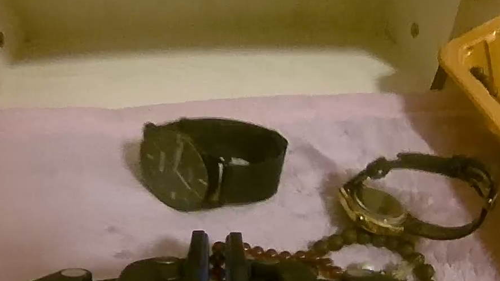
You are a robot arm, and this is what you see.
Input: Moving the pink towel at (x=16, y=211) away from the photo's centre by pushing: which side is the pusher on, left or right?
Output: right
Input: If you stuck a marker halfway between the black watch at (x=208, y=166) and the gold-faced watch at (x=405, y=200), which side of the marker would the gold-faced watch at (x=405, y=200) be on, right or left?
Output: right
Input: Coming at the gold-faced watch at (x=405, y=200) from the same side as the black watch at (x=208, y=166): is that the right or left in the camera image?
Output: left
